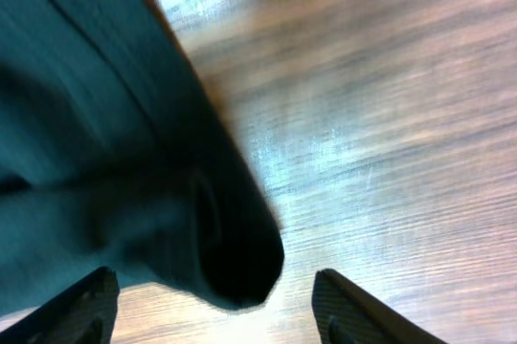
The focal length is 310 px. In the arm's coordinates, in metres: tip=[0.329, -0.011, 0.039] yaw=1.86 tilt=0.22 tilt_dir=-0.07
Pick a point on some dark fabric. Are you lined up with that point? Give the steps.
Dark fabric: at (79, 173)
Where the gripper would land: (223, 187)
Gap right in the image: about -0.062 m
Gap up in the image: about 0.004 m
Image right, in the arm's axes = (cos(yaw), sin(yaw)) = (cos(1.86), sin(1.86)) = (-0.285, 0.958)
Image up, in the arm's axes = (-sin(yaw), cos(yaw)) = (-0.958, -0.285)
Move = gap right * image right + gap up * image up = -0.062 * (-0.285, 0.958) + 0.004 * (-0.958, -0.285) = (0.014, -0.061) m
Target = tip + move = (0.329, -0.011) + (0.014, -0.061) = (0.343, -0.072) m
Length of the move = sqrt(0.014^2 + (-0.061)^2) = 0.063 m
Lined up (within 0.02 m)? 0.063 >= 0.02, so no
